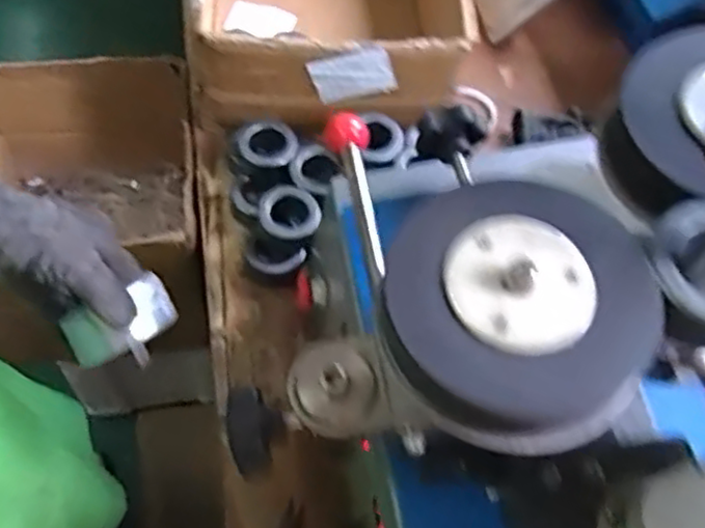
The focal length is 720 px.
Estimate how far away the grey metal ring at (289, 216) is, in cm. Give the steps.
Endpoints: (255, 216), (321, 216)
Actual size ≈ 7.4 cm
Size in the image = 321 - 255 = 66 px
Depth = focal length × actual size / size in the image = 720 × 7.4 / 66 = 80.7 cm
